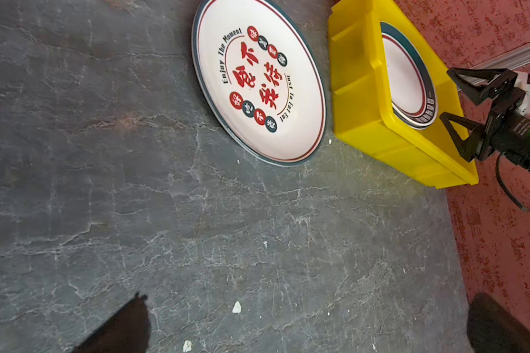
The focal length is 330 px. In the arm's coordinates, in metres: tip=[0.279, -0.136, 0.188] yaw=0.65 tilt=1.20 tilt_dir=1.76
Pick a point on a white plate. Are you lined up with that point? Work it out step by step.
White plate: at (259, 78)
Spot straight below the gripper: (81, 324)
Gap right in the picture ≈ 0.112 m
Gap up in the picture ≈ 0.234 m
Picture right, in the arm's axes = (cos(yaw), sin(yaw)) = (cos(0.65), sin(0.65)) = (0.796, 0.605)
Picture up, in the arm's axes = (-sin(yaw), cos(yaw)) = (-0.605, 0.796)
Move = gap right × picture right + gap up × picture up = 0.112 × (0.796, 0.605) + 0.234 × (-0.605, 0.796) = (-0.052, 0.254) m
Goal = tip + move = (0.279, -0.136) + (-0.052, 0.254) = (0.227, 0.118) m
Length of the move = √((-0.052)² + 0.254²) = 0.259 m
Lined up (within 0.02 m)? 0.259 ≥ 0.02, so no
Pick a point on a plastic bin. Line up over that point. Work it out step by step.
Plastic bin: at (420, 152)
Spot straight below the gripper: (81, 324)
Gap right in the picture ≈ 0.377 m
Gap up in the picture ≈ 0.216 m
Picture right, in the arm's axes = (cos(yaw), sin(yaw)) = (cos(0.65), sin(0.65)) = (0.796, 0.605)
Picture up, in the arm's axes = (-sin(yaw), cos(yaw)) = (-0.605, 0.796)
Move = gap right × picture right + gap up × picture up = 0.377 × (0.796, 0.605) + 0.216 × (-0.605, 0.796) = (0.169, 0.400) m
Goal = tip + move = (0.279, -0.136) + (0.169, 0.400) = (0.448, 0.264) m
Length of the move = √(0.169² + 0.400²) = 0.434 m
Lined up before the move (within 0.02 m)? 0.434 ≥ 0.02, so no
